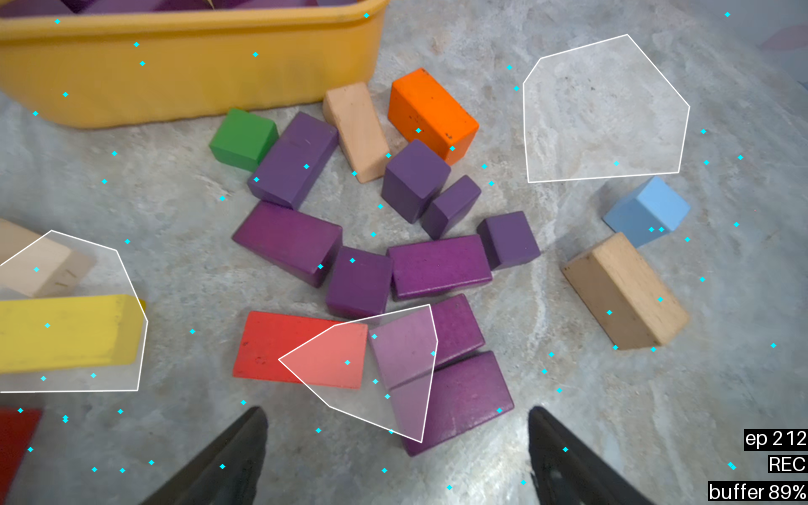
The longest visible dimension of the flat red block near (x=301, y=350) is 0.06 m.
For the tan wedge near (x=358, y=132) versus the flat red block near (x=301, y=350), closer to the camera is the flat red block.
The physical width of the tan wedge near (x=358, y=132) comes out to 0.03 m.
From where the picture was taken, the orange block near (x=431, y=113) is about 0.20 m away.
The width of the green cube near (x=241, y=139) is 0.03 m.
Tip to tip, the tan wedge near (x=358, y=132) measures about 0.07 m.
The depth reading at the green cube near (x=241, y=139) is 0.19 m.
